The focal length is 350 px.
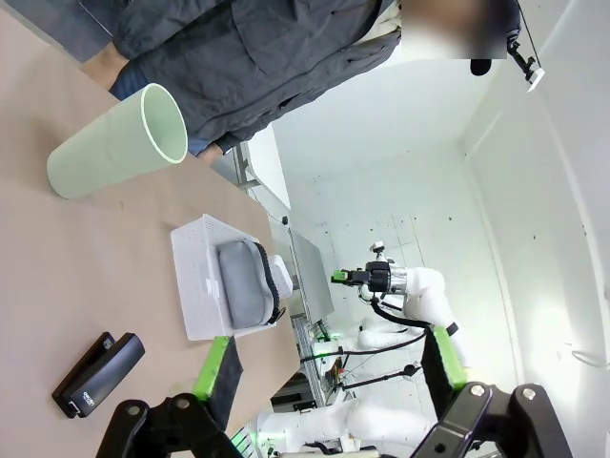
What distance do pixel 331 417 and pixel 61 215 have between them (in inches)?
35.80

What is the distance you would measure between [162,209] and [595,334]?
2.586 m

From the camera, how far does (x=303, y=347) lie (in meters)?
2.061

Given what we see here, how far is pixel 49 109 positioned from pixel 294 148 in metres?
3.179

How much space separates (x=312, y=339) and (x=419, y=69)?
2144 millimetres

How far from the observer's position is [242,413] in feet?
2.076

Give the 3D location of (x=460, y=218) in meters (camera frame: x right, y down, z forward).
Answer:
(1.666, -0.167, 3.464)

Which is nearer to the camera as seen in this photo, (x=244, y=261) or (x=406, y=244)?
(x=244, y=261)

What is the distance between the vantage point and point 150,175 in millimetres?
546

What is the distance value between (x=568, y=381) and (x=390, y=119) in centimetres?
280.9

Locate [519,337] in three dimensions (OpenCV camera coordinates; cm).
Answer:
(215.6, 103.3, 291.2)

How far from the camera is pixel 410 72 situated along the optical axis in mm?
2429

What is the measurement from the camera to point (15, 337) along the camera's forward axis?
22.7 centimetres

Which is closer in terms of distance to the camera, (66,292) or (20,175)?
(20,175)

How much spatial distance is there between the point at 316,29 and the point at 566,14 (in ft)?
6.004

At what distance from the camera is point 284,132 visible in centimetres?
311.5

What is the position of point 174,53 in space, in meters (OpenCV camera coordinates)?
(-0.252, -0.347, 0.570)

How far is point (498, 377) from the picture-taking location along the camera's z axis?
3021 millimetres

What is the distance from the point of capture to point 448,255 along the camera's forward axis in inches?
135.01

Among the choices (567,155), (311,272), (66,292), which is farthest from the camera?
(311,272)

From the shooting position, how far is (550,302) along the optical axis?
7.469 feet

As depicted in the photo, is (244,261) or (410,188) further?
(410,188)

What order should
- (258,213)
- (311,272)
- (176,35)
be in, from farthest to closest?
(311,272)
(258,213)
(176,35)
